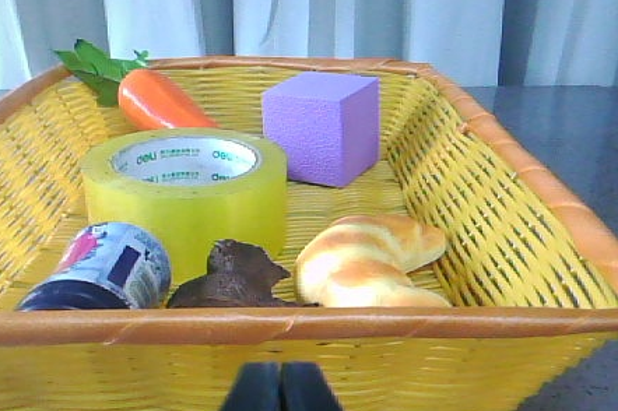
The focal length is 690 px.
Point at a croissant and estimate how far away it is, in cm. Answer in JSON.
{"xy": [355, 264], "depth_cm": 28.7}
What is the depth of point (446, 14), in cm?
70.6
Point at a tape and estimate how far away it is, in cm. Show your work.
Location: (200, 188)
Opposite edges: (87, 206), (284, 206)
Size in pixels = 284 - 87 = 197 px
Physical size ≈ 10.1 cm
Distance from the camera = focal length × physical size / size in pixels = 690 × 10.1 / 197 = 35.4 cm
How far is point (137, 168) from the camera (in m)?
0.402
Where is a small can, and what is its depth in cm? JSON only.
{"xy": [116, 264], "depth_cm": 26.9}
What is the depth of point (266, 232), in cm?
35.8
